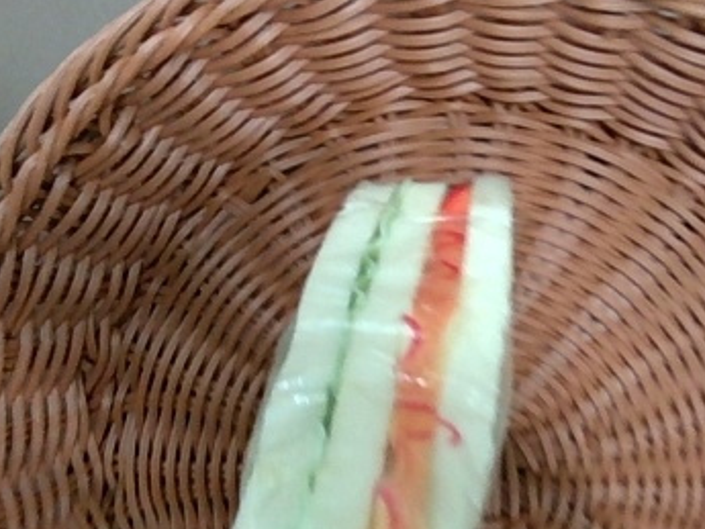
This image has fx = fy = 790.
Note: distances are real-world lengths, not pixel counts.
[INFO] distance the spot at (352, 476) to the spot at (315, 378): 2.7 cm.
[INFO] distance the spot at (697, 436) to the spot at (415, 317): 10.7 cm.
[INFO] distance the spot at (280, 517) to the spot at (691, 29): 14.9 cm.
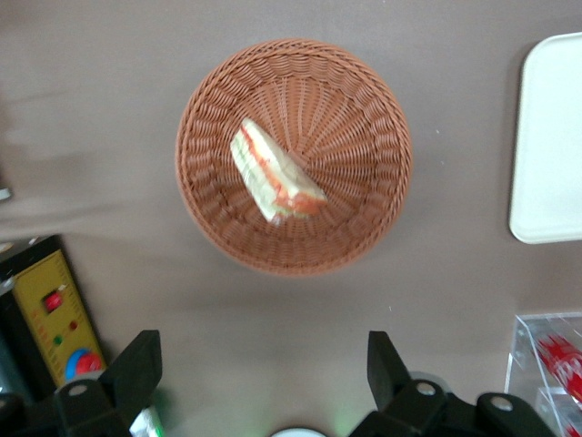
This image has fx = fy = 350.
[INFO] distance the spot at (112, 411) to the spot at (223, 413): 64.0 cm.
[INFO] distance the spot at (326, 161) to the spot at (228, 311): 29.1 cm.
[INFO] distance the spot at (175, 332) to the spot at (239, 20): 48.3 cm.
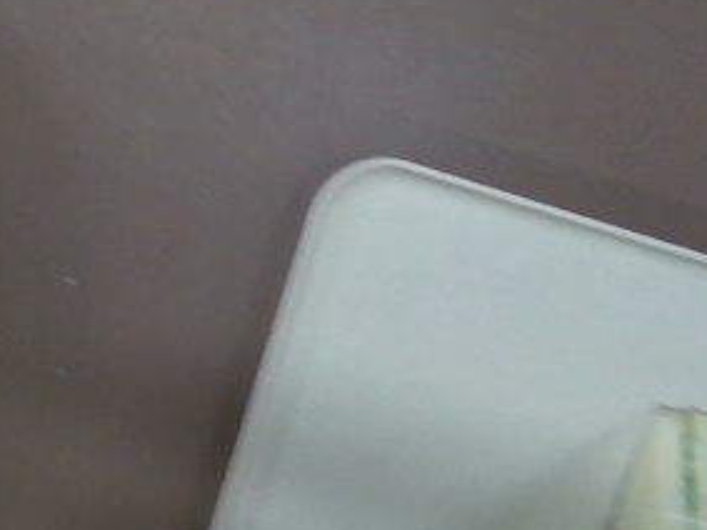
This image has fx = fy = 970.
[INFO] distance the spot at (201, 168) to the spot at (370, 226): 8.2 cm.
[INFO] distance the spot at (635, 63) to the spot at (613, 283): 9.7 cm.
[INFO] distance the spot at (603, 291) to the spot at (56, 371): 25.2 cm.
